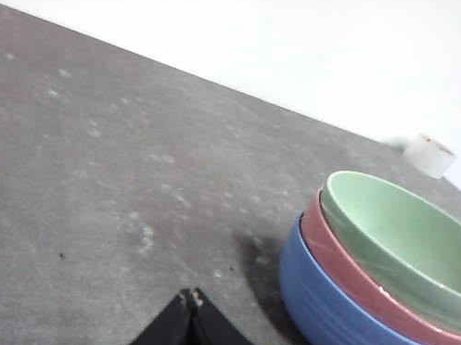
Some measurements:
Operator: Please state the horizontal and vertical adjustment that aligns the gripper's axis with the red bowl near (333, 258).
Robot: 3.5 in to the right, 1.8 in down
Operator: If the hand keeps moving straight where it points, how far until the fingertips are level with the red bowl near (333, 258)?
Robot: 4.9 in
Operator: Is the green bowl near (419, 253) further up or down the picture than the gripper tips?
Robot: up
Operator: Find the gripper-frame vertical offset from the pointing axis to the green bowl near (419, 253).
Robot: 3.4 in down
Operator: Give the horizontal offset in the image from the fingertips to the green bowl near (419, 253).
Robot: 7.8 in to the right
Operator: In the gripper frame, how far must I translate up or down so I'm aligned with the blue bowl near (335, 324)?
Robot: 3.6 in down
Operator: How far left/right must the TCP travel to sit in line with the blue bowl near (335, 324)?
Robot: 3.7 in to the right
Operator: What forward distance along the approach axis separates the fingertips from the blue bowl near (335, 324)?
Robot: 4.7 in
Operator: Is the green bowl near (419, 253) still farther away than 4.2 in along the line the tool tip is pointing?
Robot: yes
